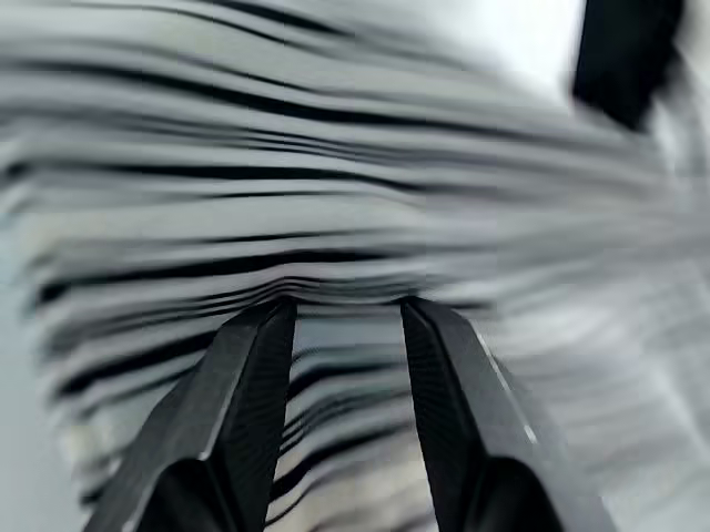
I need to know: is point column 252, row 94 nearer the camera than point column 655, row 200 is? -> yep
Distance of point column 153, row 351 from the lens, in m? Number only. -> 0.082
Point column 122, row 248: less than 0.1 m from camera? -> yep
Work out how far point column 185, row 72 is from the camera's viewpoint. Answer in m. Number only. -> 0.079
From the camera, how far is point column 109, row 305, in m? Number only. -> 0.078
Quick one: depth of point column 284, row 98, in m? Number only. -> 0.090
